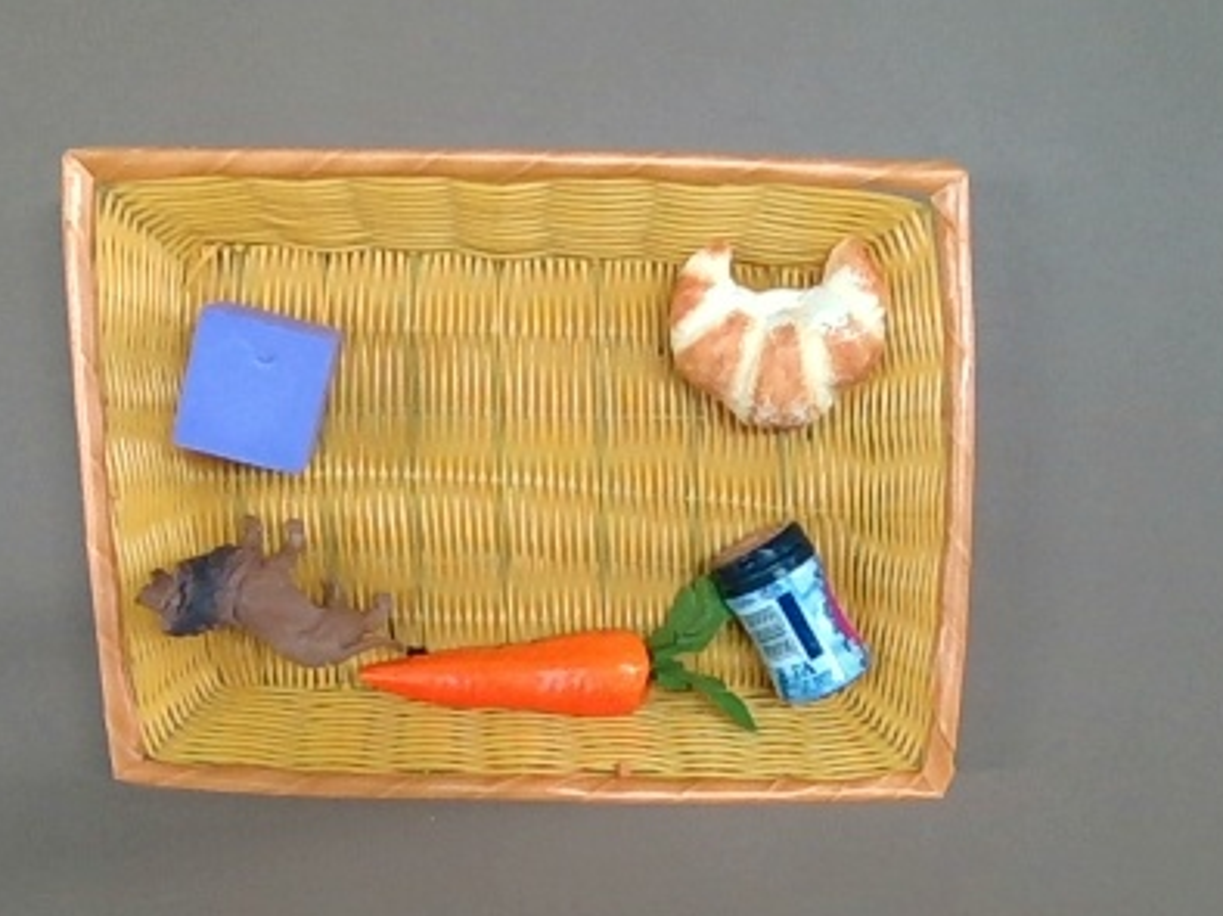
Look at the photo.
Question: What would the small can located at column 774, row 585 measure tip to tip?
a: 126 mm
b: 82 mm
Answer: b

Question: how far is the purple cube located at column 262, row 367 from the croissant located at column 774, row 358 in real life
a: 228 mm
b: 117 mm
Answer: a

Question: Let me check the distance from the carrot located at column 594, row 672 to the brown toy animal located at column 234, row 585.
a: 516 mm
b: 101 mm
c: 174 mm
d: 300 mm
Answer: c

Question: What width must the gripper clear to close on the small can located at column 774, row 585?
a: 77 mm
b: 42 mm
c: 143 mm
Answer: b

